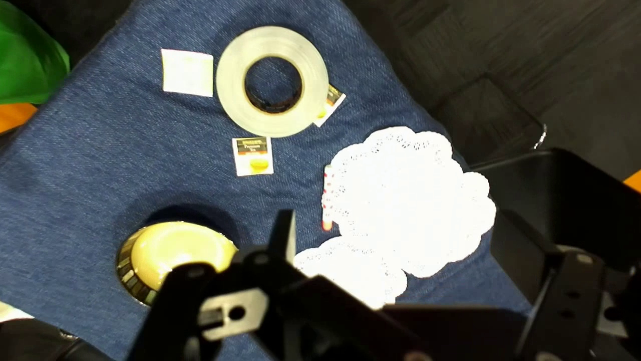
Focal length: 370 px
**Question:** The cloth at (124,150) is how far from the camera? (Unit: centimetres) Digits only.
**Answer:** 53.9

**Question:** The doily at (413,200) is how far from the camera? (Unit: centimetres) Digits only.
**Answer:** 67.2

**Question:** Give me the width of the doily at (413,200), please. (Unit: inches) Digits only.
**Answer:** 9.7

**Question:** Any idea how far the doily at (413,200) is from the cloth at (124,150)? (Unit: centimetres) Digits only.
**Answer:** 48.2

